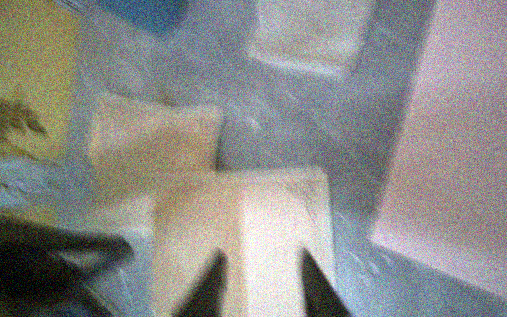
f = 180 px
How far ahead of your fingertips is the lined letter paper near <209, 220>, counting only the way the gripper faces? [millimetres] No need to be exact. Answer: 116
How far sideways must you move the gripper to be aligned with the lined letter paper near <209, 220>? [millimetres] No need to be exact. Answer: left: 68
